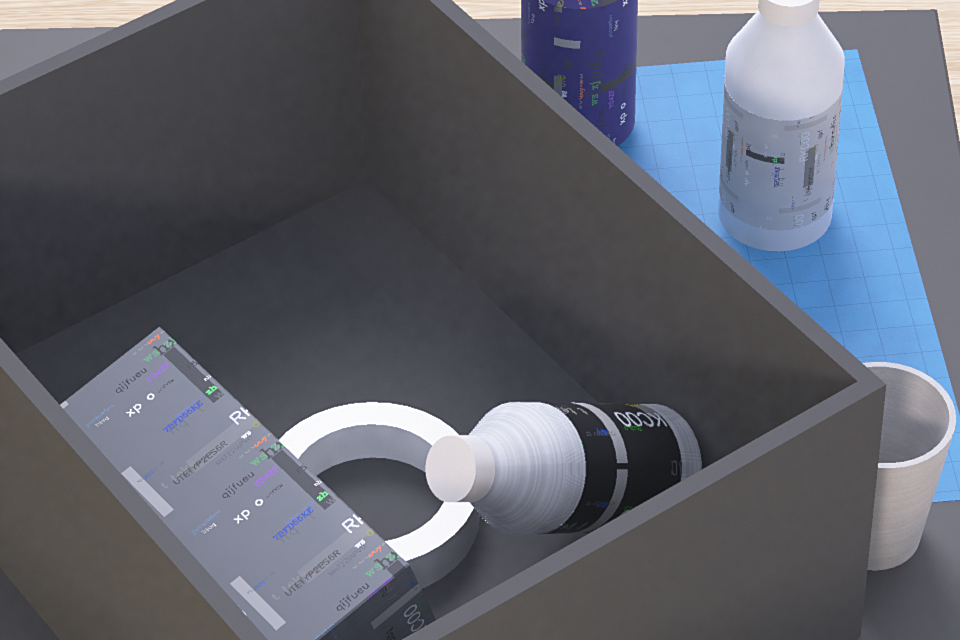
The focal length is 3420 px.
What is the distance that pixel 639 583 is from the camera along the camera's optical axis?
144.2cm

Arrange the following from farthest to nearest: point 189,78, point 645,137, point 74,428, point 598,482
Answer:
point 645,137
point 189,78
point 598,482
point 74,428

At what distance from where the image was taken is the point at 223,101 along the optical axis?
1706 millimetres

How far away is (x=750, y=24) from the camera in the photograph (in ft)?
5.59

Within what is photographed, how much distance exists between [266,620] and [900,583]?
321 millimetres

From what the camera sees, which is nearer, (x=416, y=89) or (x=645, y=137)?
(x=416, y=89)

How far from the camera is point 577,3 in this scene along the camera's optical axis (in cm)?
174.3

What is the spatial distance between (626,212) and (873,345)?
0.20 meters

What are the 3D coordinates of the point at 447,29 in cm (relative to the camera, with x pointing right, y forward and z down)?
(-1.6, 165.1, -14.0)

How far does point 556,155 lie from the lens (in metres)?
1.61

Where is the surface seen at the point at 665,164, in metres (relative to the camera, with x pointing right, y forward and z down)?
(0.099, 1.819, -0.083)

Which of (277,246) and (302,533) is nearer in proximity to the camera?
(302,533)

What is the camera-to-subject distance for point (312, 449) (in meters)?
1.65

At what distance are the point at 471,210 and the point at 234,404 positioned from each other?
21.8 centimetres

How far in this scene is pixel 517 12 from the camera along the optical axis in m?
2.91

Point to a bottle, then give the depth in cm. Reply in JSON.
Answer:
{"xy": [780, 127], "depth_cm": 171.0}

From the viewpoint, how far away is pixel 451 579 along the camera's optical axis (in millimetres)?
1614
